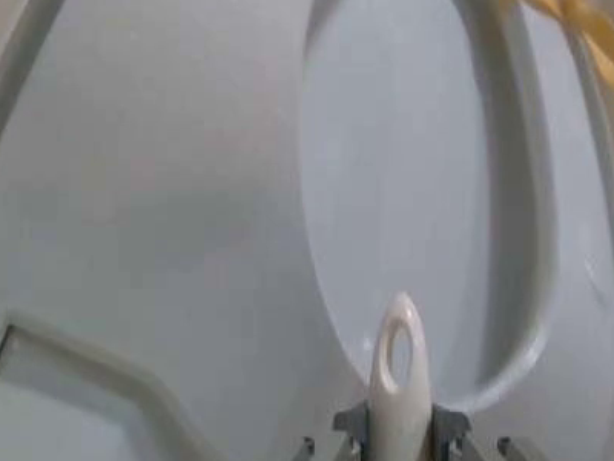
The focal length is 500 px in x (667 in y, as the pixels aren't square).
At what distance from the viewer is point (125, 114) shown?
0.20m

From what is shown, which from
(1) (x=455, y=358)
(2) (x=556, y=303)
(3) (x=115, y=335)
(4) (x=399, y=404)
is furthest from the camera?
(1) (x=455, y=358)

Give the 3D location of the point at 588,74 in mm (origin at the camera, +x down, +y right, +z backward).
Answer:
(-108, 255, -428)

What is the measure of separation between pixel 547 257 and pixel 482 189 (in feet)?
0.26

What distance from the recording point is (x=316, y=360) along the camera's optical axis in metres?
0.23

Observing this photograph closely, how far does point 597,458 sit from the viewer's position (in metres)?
0.30

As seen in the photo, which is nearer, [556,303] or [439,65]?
[556,303]

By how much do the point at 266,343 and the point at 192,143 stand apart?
0.07 m

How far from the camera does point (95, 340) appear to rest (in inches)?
8.13

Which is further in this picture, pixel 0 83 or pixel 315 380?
pixel 315 380

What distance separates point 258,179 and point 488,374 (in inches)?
8.37

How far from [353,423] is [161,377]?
3.30 inches

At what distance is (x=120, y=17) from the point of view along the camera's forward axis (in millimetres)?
200

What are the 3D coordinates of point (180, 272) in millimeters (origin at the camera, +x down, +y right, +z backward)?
(13, -50, -205)

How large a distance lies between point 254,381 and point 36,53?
0.12m

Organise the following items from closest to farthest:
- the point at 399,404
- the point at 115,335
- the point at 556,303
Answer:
the point at 399,404
the point at 115,335
the point at 556,303

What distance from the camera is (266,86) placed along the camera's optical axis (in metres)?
0.22

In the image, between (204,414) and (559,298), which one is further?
(559,298)

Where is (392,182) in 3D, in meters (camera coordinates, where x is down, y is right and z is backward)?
(-0.025, 0.059, -0.344)

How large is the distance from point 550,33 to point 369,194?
0.21 meters

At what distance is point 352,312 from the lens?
1.006 feet

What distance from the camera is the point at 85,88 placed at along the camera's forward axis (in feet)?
0.64

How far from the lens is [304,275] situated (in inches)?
8.81
